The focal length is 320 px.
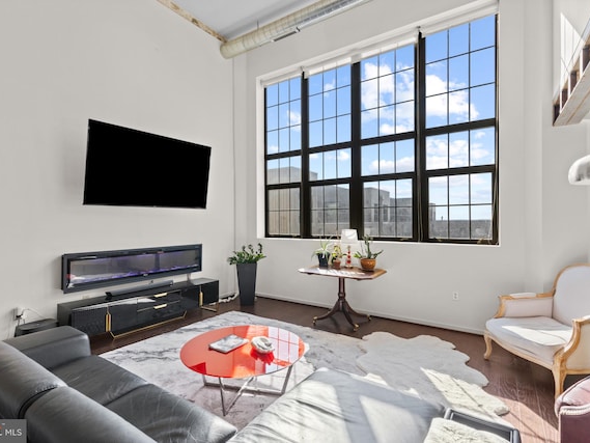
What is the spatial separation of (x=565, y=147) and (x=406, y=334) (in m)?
2.46

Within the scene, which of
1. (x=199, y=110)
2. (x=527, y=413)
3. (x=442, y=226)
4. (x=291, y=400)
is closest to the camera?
(x=291, y=400)

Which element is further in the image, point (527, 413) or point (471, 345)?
point (471, 345)

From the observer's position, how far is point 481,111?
3.80 m

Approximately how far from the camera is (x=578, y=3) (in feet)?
8.62

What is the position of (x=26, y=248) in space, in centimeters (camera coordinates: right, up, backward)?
(-270, -27, -310)

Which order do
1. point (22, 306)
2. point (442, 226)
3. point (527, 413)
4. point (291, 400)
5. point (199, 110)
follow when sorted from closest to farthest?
point (291, 400) < point (527, 413) < point (22, 306) < point (442, 226) < point (199, 110)

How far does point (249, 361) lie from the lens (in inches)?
82.0

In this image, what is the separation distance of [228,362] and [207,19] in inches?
195

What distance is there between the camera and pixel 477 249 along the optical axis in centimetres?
367

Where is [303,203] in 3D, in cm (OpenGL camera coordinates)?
(13, 29, -517)

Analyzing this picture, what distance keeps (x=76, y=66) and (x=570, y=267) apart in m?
5.44

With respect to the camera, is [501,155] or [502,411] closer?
[502,411]

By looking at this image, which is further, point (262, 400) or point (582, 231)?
point (582, 231)

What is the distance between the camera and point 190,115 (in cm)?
473

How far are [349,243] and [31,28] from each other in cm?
429

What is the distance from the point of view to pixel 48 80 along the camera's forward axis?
325 cm

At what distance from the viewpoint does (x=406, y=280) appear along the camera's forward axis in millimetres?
4094

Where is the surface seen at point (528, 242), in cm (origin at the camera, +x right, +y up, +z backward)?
(247, -22, -342)

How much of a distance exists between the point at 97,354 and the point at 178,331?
2.76 feet

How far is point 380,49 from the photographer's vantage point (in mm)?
4419

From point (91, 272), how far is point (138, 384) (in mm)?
2308

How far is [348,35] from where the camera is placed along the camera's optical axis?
451 cm
